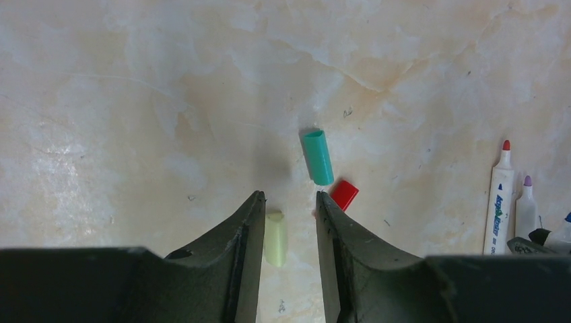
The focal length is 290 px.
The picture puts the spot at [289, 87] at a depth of 0.16 m.
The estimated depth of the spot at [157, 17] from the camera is 0.13 m.
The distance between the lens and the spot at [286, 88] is 0.16 m.
